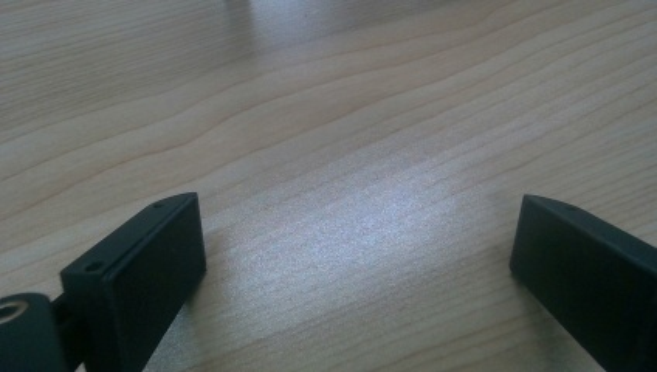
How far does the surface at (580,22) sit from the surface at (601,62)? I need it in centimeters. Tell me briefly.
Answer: They're about 2.5 cm apart.
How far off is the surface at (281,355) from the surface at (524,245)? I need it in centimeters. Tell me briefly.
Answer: Roughly 6.8 cm in a straight line.
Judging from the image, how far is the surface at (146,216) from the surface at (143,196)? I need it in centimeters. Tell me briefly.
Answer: That's roughly 4.1 cm.
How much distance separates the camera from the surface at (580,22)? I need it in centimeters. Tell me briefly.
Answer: It's 15.0 cm away.
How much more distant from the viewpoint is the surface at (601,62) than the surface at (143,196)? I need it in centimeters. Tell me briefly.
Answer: It's 2.9 cm farther away.
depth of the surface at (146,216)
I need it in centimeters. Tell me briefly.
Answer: It's 7.4 cm away.
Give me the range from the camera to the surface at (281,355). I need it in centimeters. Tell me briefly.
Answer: I'd estimate 9.0 cm.
